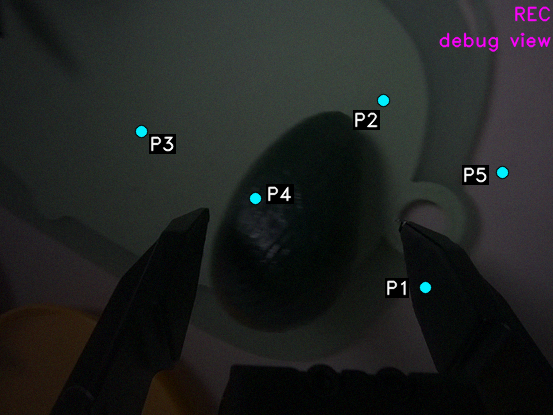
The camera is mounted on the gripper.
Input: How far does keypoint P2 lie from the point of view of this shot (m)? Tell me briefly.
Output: The camera is separated from keypoint P2 by 0.145 m.
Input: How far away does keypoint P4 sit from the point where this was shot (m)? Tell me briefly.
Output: Keypoint P4 sits 0.114 m from the camera.
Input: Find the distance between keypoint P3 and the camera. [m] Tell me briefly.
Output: From the lens, keypoint P3 is about 0.198 m away.
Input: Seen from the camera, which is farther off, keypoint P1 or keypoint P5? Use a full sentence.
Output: Between keypoint P1 and keypoint P5, the greater distance from the camera belongs to keypoint P5.
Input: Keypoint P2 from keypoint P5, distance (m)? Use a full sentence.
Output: Measured in 3D, the distance from keypoint P2 to keypoint P5 is 0.056 m.
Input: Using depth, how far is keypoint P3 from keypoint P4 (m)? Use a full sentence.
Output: The distance of keypoint P3 from keypoint P4 is about 0.118 m.
